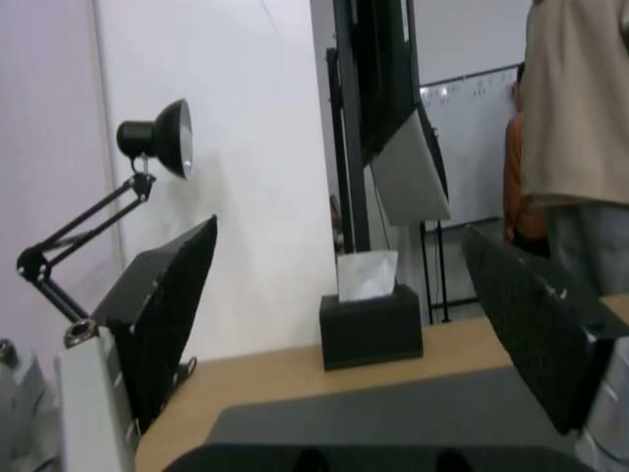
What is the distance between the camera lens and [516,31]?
2.875 meters

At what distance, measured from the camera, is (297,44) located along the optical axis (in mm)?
782

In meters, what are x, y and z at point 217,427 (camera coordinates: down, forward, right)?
(0.230, 0.507, -0.156)

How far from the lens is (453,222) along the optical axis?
9.642 ft

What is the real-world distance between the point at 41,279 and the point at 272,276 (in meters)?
0.467

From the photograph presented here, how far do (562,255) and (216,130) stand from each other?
1.220 meters

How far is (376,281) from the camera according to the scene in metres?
0.687

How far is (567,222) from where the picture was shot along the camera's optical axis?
110.1 centimetres

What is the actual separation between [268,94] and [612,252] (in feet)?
3.563

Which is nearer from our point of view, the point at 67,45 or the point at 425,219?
the point at 67,45

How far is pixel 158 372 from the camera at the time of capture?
0.090 metres

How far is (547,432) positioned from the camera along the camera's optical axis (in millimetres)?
391

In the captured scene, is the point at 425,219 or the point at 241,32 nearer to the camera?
the point at 241,32

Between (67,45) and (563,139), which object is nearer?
(67,45)

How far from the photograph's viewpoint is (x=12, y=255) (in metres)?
0.783

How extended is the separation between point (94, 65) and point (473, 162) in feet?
9.591

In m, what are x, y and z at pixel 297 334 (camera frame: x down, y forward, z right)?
(0.189, 0.818, -0.044)

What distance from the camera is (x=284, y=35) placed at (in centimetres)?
78.2

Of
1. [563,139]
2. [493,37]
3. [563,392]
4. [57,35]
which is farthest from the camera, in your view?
[493,37]

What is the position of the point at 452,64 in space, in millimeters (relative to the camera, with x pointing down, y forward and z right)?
(-1190, 2937, 1276)

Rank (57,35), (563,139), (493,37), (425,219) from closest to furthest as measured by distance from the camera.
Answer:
(57,35) → (563,139) → (425,219) → (493,37)

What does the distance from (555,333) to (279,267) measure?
74.6cm

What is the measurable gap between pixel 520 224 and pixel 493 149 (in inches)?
31.79
